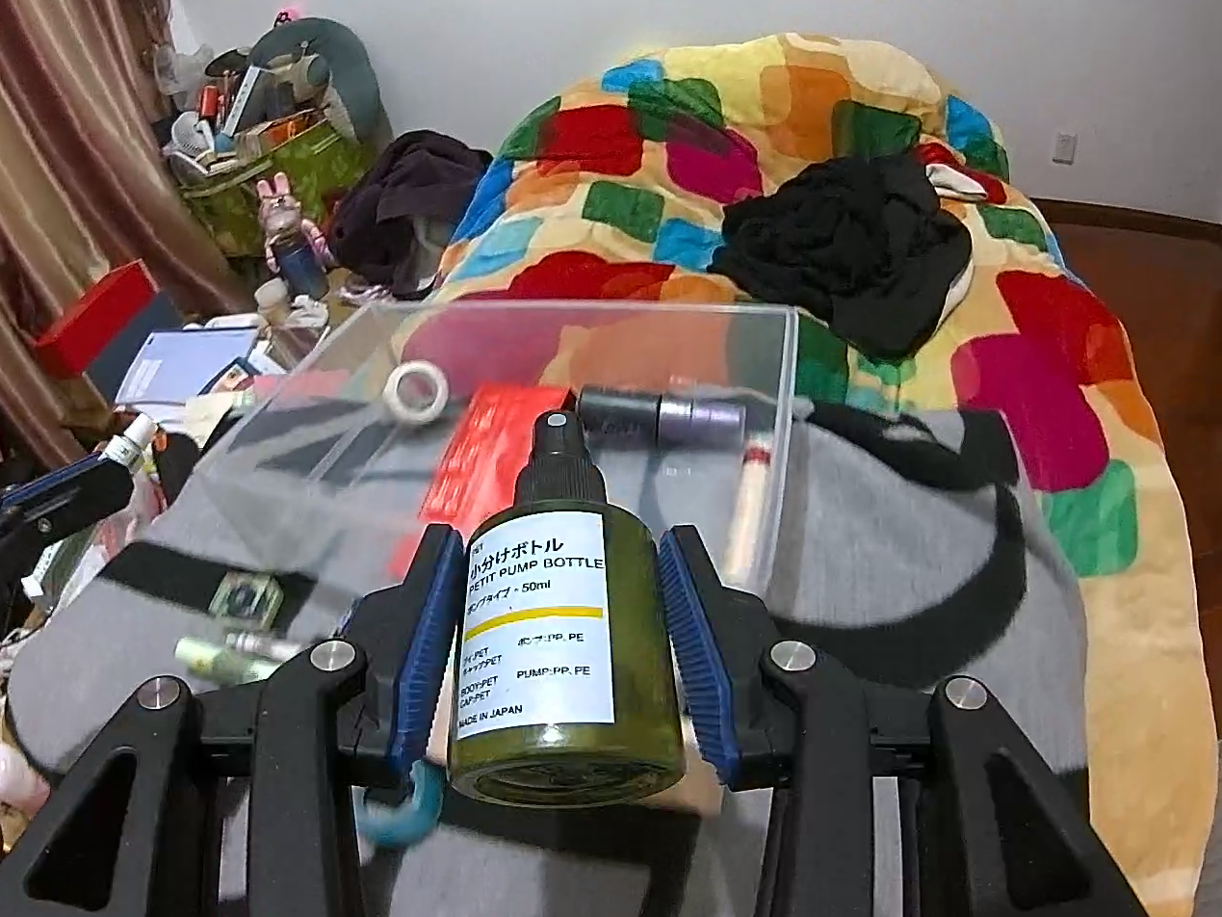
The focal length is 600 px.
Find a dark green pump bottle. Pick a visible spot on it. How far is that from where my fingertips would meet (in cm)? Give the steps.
Where the fingertips would meet: pixel (558, 561), depth ≈ 12.9 cm
Dark green pump bottle: pixel (564, 672), depth ≈ 8.5 cm
Forward = object depth − fingertip depth = 8.5 − 12.9 = -4.4 cm
Right of the fingertips ≈ 0.1 cm
Down from the fingertips ≈ 0.6 cm
Total distance = √(forward² + right² + down²) = √((-4.4)² + 0.1² + 0.6²) = 4.4 cm
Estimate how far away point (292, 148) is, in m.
1.537
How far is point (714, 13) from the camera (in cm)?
135.2
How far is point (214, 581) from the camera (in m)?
0.290
